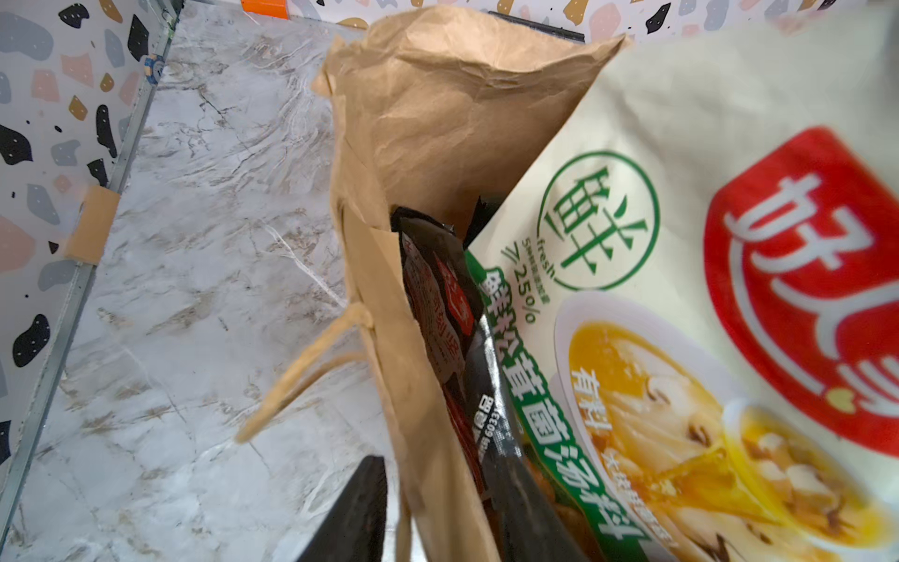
How far should the hand move laterally to line up with the red label at <803, 219>? In centimeters, please.
Answer:
Right by 7.3 cm
What is the packet at <685, 264>'s position relative to the fingertips, in the tool frame? In centimeters, please.
Answer:
Right by 6.3 cm / up by 5.7 cm / forward by 1.5 cm
How far above or below the gripper's pointing line does the red label at <803, 219> sit in the in-hand camera? In centimeters, please.
Answer:
Up by 7.2 cm
